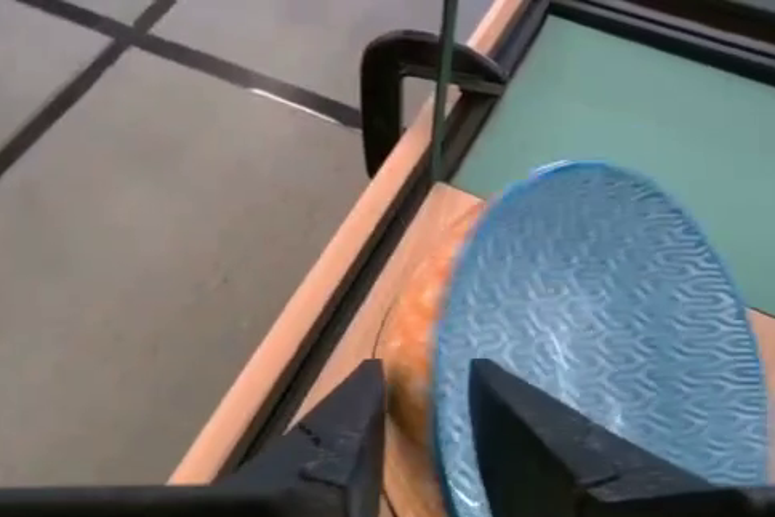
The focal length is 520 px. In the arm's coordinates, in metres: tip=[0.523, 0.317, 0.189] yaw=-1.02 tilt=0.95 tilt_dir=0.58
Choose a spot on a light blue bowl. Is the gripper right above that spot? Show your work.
Light blue bowl: pixel (593, 298)
Where the gripper would land: (426, 396)
Error right in the picture: about 0.058 m
Error up in the picture: about 0.047 m
Picture right, in the arm's axes = (cos(yaw), sin(yaw)) = (cos(-1.02), sin(-1.02)) = (0.523, -0.852)
Picture up, in the arm's axes = (-sin(yaw), cos(yaw)) = (0.852, 0.523)
Move = error right * picture right + error up * picture up = 0.058 * (0.523, -0.852) + 0.047 * (0.852, 0.523) = (0.070, -0.025) m
Target = tip + move = (0.523, 0.317) + (0.070, -0.025) = (0.593, 0.292) m
Distance to move = sqrt(0.070^2 + (-0.025)^2) = 0.074 m
Lined up (within 0.02 m)? 0.074 >= 0.02, so no
